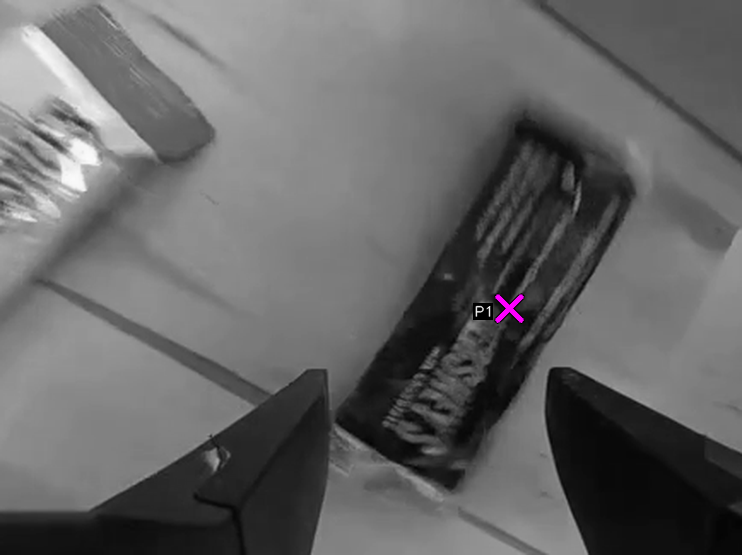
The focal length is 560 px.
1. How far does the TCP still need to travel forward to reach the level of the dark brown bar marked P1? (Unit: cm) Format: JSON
{"answer_cm": 0.7}
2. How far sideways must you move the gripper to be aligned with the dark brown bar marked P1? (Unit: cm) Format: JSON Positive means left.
{"left_cm": -1.1}
